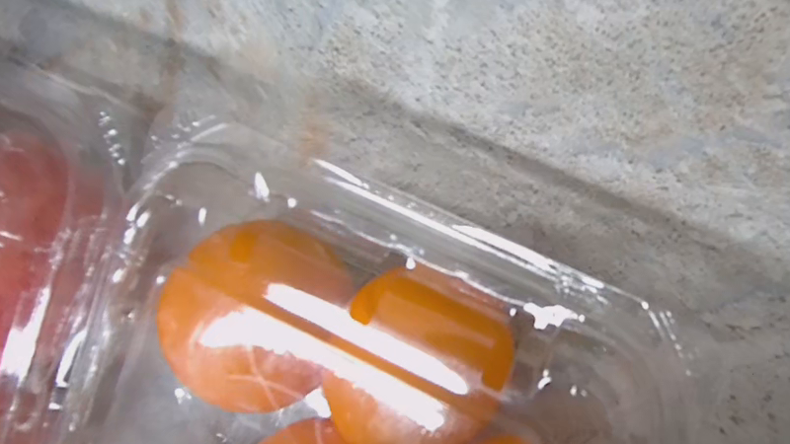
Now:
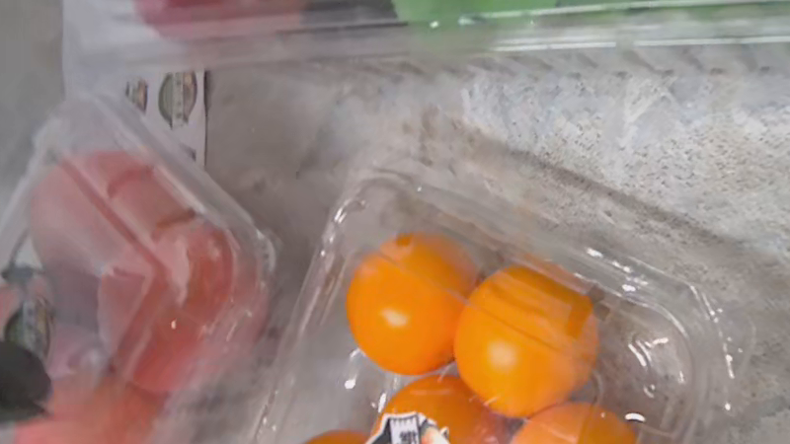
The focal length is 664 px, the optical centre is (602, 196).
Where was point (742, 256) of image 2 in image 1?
[577, 171]
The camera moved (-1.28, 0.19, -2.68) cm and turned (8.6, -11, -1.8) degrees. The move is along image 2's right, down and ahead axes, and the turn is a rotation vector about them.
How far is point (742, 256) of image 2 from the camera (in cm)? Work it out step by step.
Same point in image 1: (577, 171)
Lens distortion: small
Without the rotation = (577, 171) rotated by (-8.6, 11, 1.8) degrees = (705, 273)
Disparity in x = 705 − 742 = -37 px
Pixels from centre = 705 − 602 = 103 px
Depth = (focal length × move right − pixels from centre × move ahead) / disparity = (664 × (-1.28) − 103 × (-2.68)) / (-37) = (-849.92 − (-276.04)) / (-37) = -573.88 / (-37) = 15.5 cm
